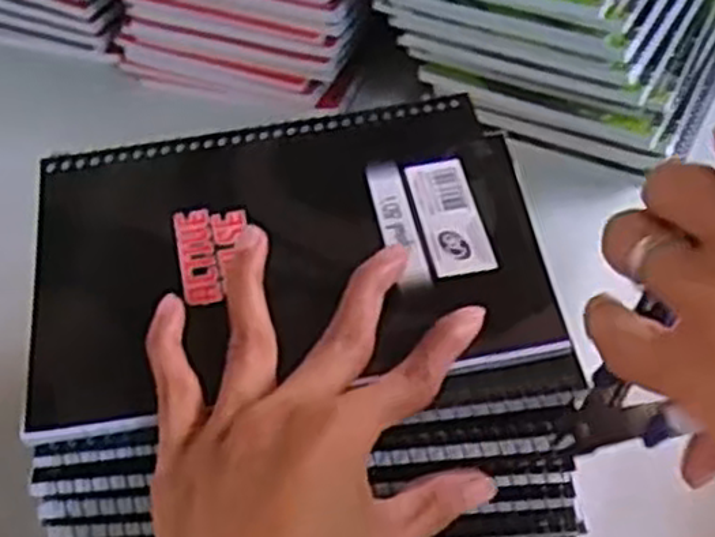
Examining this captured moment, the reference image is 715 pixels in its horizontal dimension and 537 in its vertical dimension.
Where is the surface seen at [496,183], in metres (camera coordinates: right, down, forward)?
(0.059, -0.036, 0.405)

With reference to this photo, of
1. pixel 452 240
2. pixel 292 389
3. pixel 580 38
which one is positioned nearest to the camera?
pixel 292 389

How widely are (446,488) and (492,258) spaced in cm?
9.6

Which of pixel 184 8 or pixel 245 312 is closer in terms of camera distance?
pixel 245 312

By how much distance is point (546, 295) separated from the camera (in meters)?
0.369

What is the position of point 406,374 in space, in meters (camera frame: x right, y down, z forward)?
(0.017, 0.036, 0.326)

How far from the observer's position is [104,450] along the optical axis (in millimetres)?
333

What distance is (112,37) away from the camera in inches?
26.54

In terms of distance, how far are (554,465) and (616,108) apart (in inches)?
10.18

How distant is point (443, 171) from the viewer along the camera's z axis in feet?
1.349

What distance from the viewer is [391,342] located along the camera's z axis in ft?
1.187

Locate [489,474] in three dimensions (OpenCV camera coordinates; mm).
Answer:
(48, 75, 345)

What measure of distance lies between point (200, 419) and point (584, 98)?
32.1 centimetres

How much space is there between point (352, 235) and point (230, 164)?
70mm

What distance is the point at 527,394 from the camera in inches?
13.22

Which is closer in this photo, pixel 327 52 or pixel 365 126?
pixel 365 126

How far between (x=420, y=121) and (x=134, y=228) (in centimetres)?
13.6

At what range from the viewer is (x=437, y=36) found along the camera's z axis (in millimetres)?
565

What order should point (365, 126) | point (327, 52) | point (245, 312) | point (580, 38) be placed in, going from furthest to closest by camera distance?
point (327, 52) → point (580, 38) → point (365, 126) → point (245, 312)

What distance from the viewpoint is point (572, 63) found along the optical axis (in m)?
0.530

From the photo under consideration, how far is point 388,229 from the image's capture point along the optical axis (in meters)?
0.391
